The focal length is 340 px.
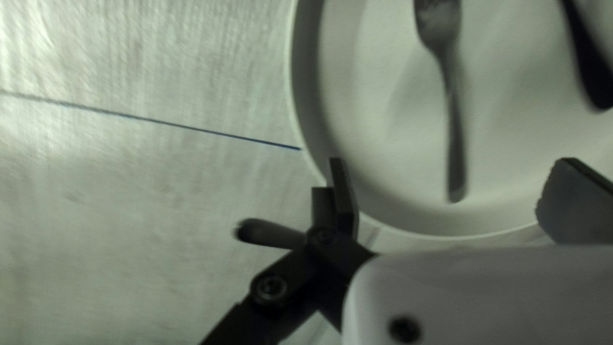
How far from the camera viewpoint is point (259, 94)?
199mm

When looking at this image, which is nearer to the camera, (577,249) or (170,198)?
(577,249)

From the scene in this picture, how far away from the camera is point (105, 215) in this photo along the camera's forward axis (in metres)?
0.24

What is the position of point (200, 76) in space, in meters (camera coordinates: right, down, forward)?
(-0.057, -0.053, 0.191)

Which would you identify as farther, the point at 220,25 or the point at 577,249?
the point at 220,25

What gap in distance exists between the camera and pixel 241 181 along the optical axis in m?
0.23

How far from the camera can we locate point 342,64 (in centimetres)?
18.7

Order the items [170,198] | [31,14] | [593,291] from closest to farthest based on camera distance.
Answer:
[593,291] < [31,14] < [170,198]

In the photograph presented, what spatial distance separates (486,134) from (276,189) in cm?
14.3

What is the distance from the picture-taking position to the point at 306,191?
0.791 feet

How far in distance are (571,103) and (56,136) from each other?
0.32 m

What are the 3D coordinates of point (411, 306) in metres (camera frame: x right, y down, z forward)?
(0.023, 0.028, 0.071)

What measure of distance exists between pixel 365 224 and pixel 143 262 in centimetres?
17.6

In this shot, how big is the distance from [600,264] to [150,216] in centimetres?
24.2

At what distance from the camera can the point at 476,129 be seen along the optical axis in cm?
21.8

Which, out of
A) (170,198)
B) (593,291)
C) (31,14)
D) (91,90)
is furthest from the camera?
(170,198)

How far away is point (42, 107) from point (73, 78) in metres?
0.03

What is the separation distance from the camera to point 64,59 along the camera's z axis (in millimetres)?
182

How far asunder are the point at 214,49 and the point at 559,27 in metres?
0.19

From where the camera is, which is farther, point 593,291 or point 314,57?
point 314,57

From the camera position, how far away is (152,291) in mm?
288

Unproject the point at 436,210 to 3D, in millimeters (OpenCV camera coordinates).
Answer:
(96, 28, 244)

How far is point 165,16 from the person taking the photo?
17.3cm
